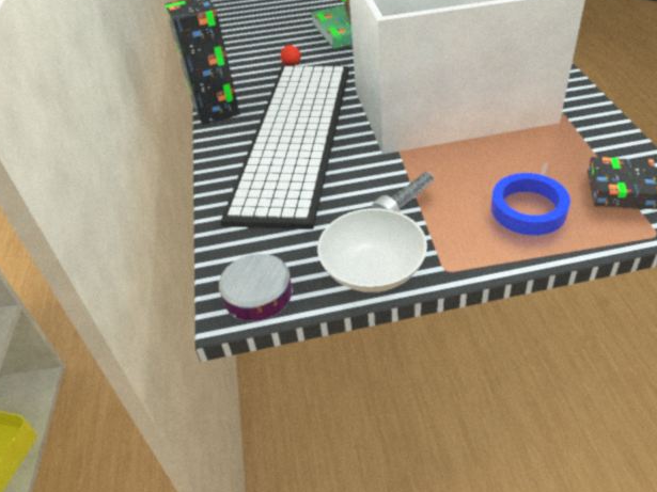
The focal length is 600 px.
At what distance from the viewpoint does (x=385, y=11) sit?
966 mm

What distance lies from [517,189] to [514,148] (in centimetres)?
10.6

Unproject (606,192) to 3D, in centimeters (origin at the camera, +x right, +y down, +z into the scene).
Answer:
(37.6, -7.2, 78.4)

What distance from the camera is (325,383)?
1601 mm

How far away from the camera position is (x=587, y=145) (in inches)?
35.46

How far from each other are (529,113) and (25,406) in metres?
1.453

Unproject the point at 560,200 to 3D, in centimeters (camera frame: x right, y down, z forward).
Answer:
(31.3, -6.2, 78.5)

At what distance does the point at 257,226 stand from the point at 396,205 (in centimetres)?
19.5

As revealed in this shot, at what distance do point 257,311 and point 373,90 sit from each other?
401mm

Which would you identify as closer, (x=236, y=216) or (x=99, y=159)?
(x=99, y=159)

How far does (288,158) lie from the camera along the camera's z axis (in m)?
0.916

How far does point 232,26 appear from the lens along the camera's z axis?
4.279 ft

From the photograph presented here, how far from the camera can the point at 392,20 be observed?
778 millimetres

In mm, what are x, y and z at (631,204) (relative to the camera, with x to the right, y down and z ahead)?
(415, -56, 789)

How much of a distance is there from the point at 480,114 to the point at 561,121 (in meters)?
0.153

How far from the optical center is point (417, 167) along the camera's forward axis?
35.44 inches

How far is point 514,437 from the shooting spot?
144.3 centimetres

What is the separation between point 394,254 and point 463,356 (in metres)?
0.936

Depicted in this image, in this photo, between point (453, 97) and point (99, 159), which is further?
point (453, 97)

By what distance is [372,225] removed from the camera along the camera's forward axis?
0.787 m
